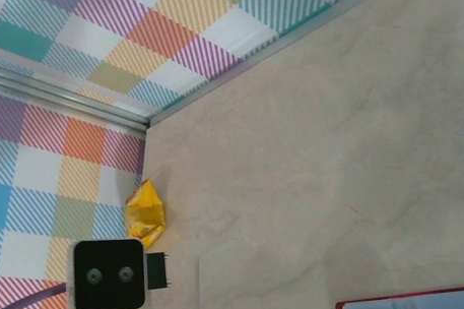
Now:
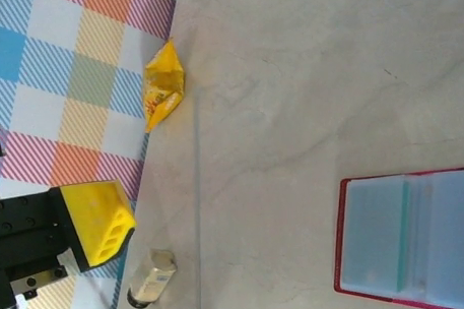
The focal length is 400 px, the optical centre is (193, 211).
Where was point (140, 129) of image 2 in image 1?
hidden
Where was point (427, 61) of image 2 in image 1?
[385, 203]
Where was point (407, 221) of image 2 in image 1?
out of view
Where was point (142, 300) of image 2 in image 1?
out of view
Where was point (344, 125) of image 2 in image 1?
[327, 254]
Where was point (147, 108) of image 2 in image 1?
hidden
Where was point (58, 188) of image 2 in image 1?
moved
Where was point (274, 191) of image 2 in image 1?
out of view
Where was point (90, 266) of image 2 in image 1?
out of view
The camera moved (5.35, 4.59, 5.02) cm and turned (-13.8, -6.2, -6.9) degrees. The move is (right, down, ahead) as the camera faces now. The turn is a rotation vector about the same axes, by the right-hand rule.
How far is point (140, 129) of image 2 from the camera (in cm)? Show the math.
Match in image 1: hidden, so can't triangulate
Depth by eye ≈ 85.3 cm
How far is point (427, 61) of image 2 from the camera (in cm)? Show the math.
Match in image 1: (385, 203)
Lens distortion: small
Corrected for the turn = (385, 203) rotated by (13.8, 6.2, 6.9) degrees = (454, 129)
Disparity in y = 129 − 61 = 68 px
Pixels from centre = 129 − 211 = -82 px
Depth = (focal length × move down − pixels from centre × move ahead) ÷ disparity = (400 × 4.59 − (-82) × 5.02) ÷ 68 = (1836 − (-411.64)) ÷ 68 = 2247.64 ÷ 68 = 33.1 cm
